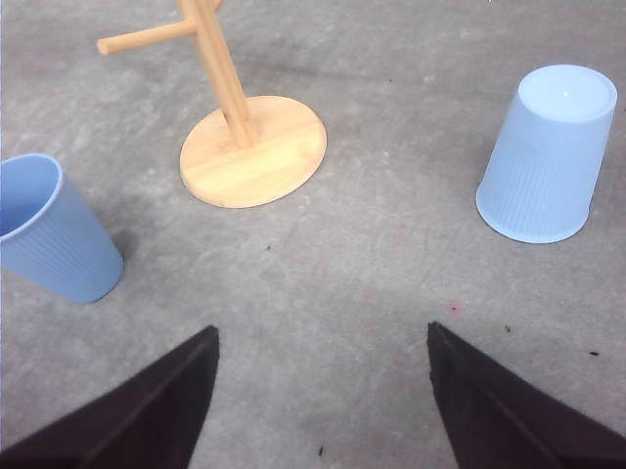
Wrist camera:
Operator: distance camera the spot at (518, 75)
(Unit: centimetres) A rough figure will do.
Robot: Approx. 46 centimetres.
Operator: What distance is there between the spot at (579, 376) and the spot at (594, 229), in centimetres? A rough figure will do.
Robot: Approx. 12 centimetres.
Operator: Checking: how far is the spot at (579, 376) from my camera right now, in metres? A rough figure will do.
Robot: Approx. 0.28 metres.
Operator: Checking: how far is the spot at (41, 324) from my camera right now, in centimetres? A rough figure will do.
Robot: Approx. 37 centimetres.
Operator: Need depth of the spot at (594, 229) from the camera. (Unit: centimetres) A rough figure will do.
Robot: Approx. 34 centimetres.
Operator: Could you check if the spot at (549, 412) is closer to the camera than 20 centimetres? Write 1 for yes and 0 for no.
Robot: 1
